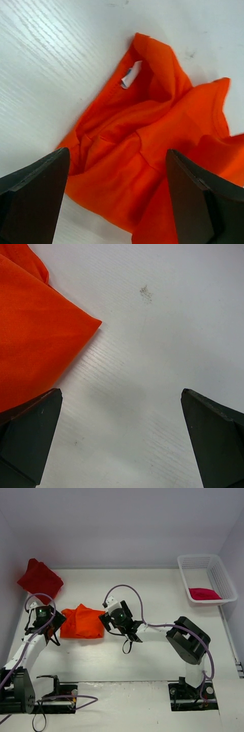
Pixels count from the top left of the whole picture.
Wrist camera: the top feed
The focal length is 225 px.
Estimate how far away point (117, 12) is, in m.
0.212
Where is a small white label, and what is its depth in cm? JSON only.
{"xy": [127, 78], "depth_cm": 20.9}
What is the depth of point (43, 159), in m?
0.119
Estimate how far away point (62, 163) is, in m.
0.135
